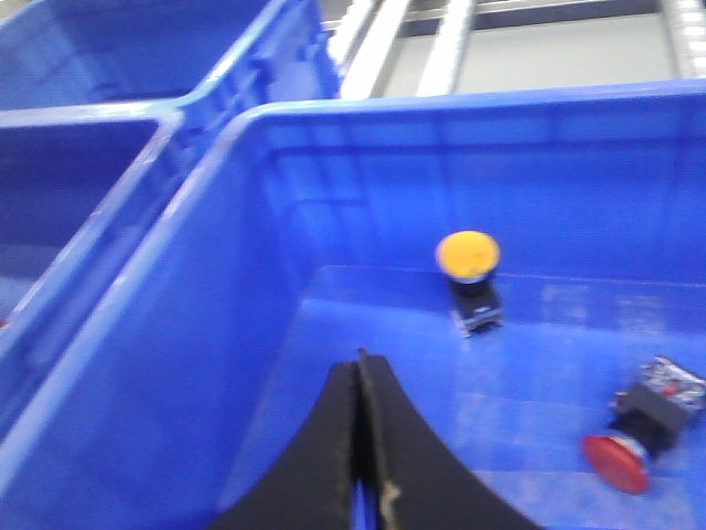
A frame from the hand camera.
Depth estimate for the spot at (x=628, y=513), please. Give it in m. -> Somewhere near 0.28 meters.
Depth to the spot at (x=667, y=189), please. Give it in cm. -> 31 centimeters or so.
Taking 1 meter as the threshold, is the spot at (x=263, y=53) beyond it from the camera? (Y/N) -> N
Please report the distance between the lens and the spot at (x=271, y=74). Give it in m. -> The depth is 0.46 meters.
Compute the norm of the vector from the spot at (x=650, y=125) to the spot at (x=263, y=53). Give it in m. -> Best guess: 0.30 meters.
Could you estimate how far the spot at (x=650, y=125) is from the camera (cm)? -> Maybe 28 centimeters.
